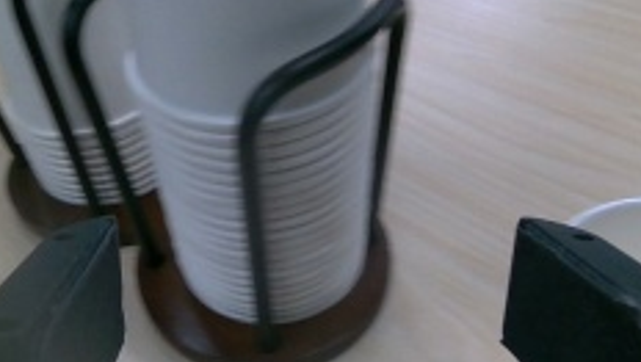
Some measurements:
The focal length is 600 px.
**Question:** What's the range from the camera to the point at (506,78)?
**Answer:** ~35.2 centimeters.

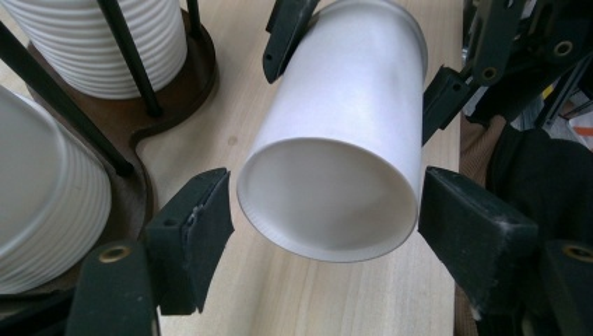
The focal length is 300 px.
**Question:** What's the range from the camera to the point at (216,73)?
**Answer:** ~20.0 centimeters.

